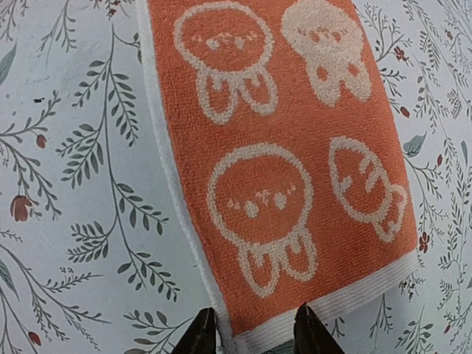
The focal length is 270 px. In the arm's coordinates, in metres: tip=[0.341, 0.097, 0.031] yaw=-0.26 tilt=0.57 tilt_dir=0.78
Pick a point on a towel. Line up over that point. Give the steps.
Towel: at (282, 158)
Where the gripper would land: (244, 304)
Gap right in the picture ≈ 0.020 m
Gap up in the picture ≈ 0.063 m
Picture right, in the arm's axes = (cos(yaw), sin(yaw)) = (cos(-0.26), sin(-0.26)) = (0.966, -0.257)
Picture up, in the arm's axes = (-sin(yaw), cos(yaw)) = (0.257, 0.966)
Move = gap right · picture right + gap up · picture up = 0.020 · (0.966, -0.257) + 0.063 · (0.257, 0.966) = (0.036, 0.056) m
Target = tip + move = (0.341, 0.097) + (0.036, 0.056) = (0.377, 0.153) m
Distance to move = √(0.036² + 0.056²) = 0.067 m
Lined up already (within 0.02 m)? 0.067 ≥ 0.02, so no
